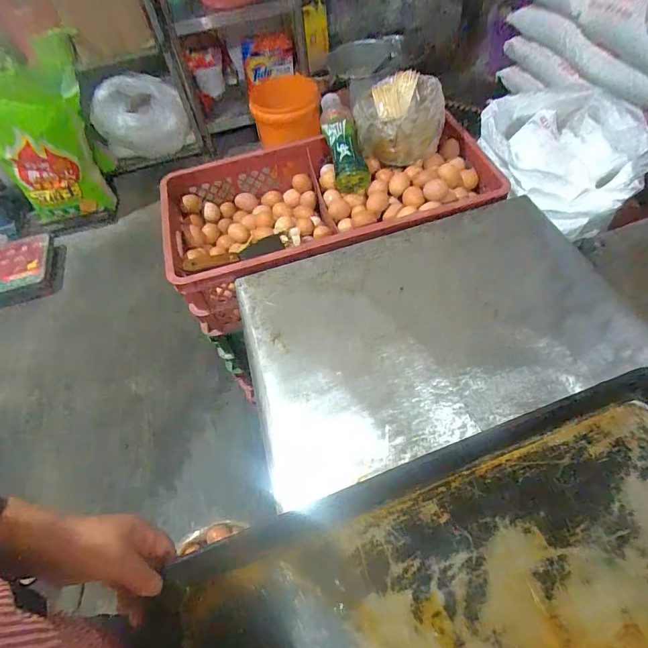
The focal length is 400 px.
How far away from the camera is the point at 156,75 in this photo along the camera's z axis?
5.549 ft

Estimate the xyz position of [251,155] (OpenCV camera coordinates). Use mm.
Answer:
(-166, -386, 913)

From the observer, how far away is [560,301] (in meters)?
0.588

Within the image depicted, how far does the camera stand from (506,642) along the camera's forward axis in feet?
1.173

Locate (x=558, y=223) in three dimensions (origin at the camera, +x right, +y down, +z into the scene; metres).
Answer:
(0.471, -0.203, 0.802)

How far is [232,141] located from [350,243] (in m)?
2.043

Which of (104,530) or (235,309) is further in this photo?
(235,309)

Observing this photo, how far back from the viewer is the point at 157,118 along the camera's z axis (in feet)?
6.125

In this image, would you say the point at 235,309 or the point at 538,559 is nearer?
the point at 538,559

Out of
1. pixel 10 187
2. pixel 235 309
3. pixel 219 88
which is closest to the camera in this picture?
pixel 235 309

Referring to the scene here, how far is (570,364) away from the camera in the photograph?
1.701 feet

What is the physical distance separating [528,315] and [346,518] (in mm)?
377

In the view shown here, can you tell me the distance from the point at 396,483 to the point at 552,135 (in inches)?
37.47

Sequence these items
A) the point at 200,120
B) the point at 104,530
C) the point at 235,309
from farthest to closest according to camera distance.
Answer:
the point at 200,120 > the point at 235,309 > the point at 104,530

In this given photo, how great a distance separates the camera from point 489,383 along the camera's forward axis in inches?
20.31

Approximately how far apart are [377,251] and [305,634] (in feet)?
1.737

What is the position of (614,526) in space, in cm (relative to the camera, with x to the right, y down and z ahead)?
(29.2, 20.4, 40.2)

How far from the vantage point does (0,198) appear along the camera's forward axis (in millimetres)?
1688

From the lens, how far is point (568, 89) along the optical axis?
3.064ft

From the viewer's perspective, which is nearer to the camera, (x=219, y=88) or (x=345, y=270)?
(x=345, y=270)

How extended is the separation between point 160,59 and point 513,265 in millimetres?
1697

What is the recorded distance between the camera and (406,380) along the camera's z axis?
534 mm

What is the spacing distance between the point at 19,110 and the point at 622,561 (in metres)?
1.916
